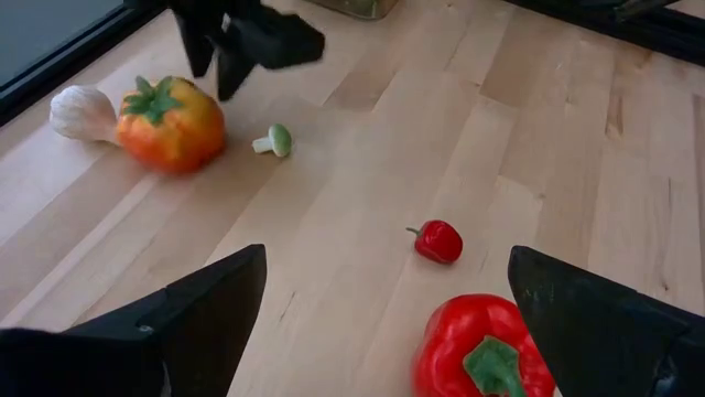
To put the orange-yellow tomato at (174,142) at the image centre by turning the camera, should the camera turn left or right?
left
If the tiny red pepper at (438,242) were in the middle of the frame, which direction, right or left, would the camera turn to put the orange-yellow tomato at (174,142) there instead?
left
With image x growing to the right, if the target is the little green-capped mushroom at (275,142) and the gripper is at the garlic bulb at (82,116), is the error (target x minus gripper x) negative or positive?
positive
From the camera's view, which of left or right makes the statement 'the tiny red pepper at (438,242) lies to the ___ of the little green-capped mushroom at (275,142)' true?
right
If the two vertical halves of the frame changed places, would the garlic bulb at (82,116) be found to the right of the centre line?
yes
